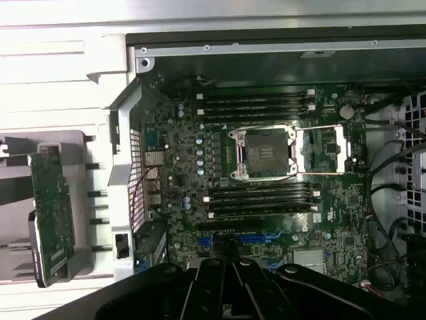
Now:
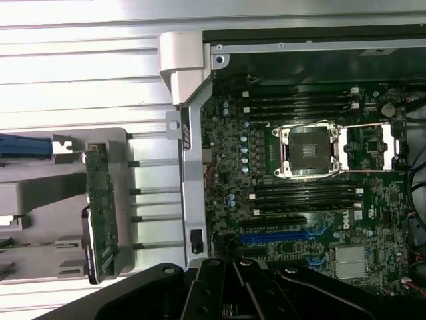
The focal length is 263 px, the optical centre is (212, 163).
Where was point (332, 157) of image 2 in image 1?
[290, 159]
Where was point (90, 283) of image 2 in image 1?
[39, 286]
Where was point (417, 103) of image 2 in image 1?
[377, 104]
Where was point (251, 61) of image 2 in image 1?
[185, 63]
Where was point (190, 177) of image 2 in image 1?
[117, 181]
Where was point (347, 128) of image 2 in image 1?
[304, 130]
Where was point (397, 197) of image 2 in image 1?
[356, 200]
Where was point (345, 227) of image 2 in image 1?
[303, 229]
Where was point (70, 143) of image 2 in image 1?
[6, 146]
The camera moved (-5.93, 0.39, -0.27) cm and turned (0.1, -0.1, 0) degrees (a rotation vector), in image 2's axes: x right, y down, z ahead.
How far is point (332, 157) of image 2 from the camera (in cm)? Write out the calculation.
In image 1: (290, 159)
Lens distortion: small
Corrected for the turn = (290, 159) rotated by (-0.1, 0.1, 0) degrees = (290, 159)
Disparity in x = 290 - 332 = -42 px
Pixels from centre = 290 - 212 = 78 px
Depth = (focal length · move right - pixels from centre · move ahead) / disparity = (263 · (-5.93) - 78 · (-0.27)) / (-42) = (-1559.59 - (-21.06)) / (-42) = -1538.53 / (-42) = 36.6 cm
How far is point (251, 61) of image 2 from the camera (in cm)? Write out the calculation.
In image 1: (185, 63)
Lens distortion: small
Corrected for the turn = (185, 63) rotated by (-0.1, 0.1, 0) degrees = (185, 64)
Disparity in x = 185 - 251 = -66 px
Pixels from centre = 185 - 212 = -27 px
Depth = (focal length · move right - pixels from centre · move ahead) / disparity = (263 · (-5.93) - (-27) · (-0.27)) / (-66) = (-1559.59 - 7.29) / (-66) = -1566.88 / (-66) = 23.7 cm
